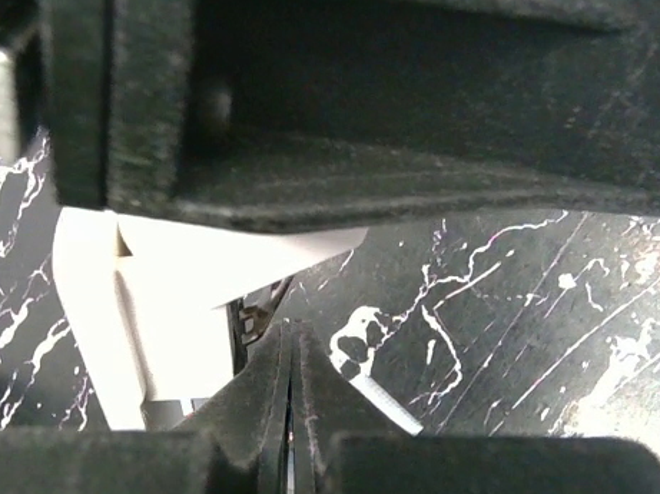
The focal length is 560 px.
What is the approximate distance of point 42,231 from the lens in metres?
0.361

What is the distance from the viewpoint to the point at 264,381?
0.101 m

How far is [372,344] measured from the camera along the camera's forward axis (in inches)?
10.25

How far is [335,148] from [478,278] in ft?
0.680

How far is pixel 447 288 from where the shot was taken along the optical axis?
0.260 metres

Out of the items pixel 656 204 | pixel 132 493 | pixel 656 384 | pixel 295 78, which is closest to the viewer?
pixel 132 493

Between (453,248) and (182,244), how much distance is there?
0.617ft

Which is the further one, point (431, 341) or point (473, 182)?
point (431, 341)

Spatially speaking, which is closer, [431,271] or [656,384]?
[656,384]

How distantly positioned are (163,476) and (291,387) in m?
0.070

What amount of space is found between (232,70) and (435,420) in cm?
21.3

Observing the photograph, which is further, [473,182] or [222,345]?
[222,345]

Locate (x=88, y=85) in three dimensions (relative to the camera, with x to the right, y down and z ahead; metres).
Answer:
(-0.018, -0.012, 0.042)

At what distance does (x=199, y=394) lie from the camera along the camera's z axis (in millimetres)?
125

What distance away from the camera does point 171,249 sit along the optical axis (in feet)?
0.321

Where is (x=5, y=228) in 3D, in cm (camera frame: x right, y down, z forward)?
(-22.5, -1.3, 37.4)

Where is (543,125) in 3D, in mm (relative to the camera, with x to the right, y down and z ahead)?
(25, -14, 68)

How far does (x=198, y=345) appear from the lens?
0.117 m

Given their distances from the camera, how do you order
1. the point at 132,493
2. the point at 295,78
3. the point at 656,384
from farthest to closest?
the point at 656,384
the point at 295,78
the point at 132,493

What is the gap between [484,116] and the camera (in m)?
0.066

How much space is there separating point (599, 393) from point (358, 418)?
0.573 feet

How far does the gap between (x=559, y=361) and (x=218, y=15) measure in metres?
0.221

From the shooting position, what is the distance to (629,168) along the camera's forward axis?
7.5 centimetres
